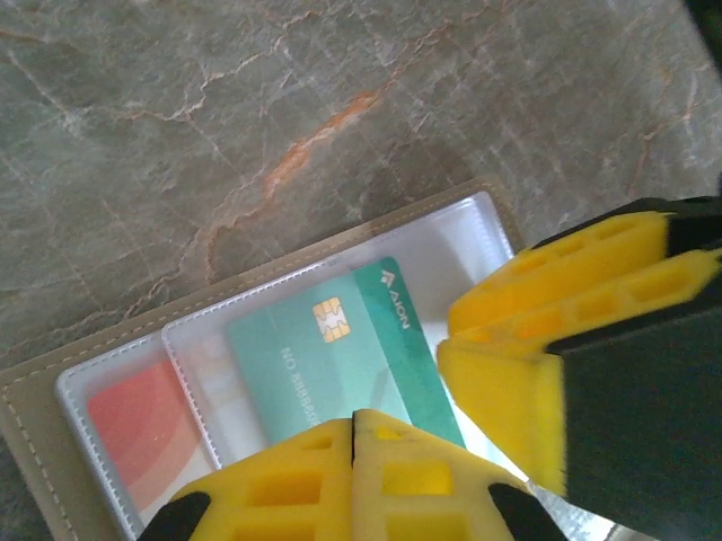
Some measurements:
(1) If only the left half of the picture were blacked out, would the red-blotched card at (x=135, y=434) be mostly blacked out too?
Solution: yes
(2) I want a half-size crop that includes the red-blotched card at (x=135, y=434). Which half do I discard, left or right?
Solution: right
